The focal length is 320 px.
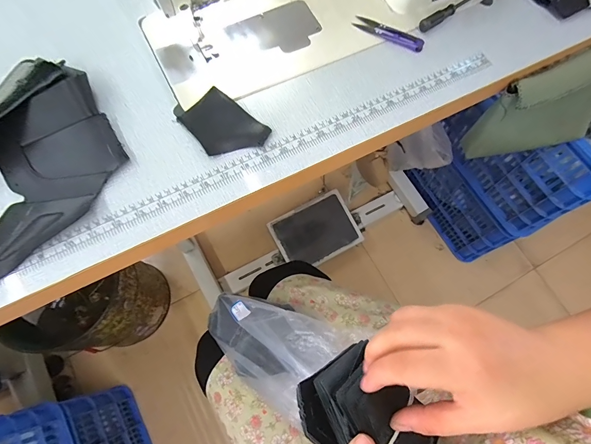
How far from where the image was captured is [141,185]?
38.0cm

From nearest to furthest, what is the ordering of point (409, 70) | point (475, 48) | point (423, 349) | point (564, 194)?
point (423, 349) < point (409, 70) < point (475, 48) < point (564, 194)

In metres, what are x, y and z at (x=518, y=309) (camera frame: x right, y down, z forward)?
(0.769, 0.303, 1.032)

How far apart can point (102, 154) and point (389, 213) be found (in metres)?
0.944

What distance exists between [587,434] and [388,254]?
0.941 metres

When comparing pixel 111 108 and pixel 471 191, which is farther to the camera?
pixel 471 191

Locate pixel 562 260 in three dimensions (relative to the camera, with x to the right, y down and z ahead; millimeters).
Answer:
(1214, 177, 1361)

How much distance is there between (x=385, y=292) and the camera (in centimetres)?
106.9

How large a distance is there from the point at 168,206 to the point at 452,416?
33.2 cm

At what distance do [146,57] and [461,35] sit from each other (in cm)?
44.2

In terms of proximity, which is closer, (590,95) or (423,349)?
(423,349)

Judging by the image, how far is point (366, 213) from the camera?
1.129 meters

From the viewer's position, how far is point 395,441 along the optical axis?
21.6cm

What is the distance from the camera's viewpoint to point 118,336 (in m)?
0.860

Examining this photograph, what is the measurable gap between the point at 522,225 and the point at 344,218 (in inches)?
19.99

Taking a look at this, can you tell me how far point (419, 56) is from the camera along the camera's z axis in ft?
1.439

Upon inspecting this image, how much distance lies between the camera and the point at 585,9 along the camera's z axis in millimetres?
452

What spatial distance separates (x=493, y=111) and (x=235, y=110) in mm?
387

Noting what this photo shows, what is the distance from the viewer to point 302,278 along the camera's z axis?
0.588 meters

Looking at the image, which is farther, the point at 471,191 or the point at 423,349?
the point at 471,191

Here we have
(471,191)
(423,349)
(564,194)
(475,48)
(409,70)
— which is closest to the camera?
(423,349)

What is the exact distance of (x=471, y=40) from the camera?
47.9cm

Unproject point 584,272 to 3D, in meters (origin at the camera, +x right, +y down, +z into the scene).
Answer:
(1.280, 0.223, 1.320)
